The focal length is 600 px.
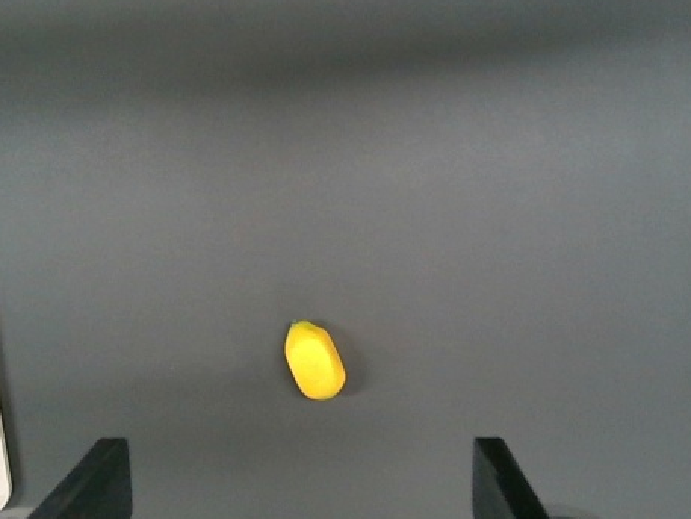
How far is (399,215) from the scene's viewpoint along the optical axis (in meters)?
0.575

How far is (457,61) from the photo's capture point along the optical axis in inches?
21.82

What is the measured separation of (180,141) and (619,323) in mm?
455

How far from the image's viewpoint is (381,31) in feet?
1.822

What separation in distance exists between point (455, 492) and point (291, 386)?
20.2 centimetres

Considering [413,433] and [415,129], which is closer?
[415,129]

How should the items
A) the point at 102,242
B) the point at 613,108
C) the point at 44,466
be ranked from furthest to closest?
the point at 44,466
the point at 102,242
the point at 613,108

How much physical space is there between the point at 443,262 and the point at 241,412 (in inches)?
9.92

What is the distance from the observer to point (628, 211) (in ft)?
1.854

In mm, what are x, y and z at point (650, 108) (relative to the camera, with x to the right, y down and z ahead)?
(279, -139, 553)

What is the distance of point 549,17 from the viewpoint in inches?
21.51

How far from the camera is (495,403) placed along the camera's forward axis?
594 mm

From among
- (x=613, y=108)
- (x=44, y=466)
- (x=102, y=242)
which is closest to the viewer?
(x=613, y=108)

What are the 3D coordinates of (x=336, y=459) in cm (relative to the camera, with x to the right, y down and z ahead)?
(-0.9, 20.1, 61.0)

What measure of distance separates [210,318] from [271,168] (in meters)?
0.160

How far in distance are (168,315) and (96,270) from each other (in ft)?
0.281

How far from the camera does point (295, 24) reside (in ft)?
1.835

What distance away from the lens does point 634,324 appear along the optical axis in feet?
1.900

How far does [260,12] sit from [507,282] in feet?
1.139

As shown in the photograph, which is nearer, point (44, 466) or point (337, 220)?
point (337, 220)

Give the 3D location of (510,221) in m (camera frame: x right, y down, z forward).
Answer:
(0.156, -0.036, 0.570)

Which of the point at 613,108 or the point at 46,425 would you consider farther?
the point at 46,425

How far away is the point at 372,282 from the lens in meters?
0.584
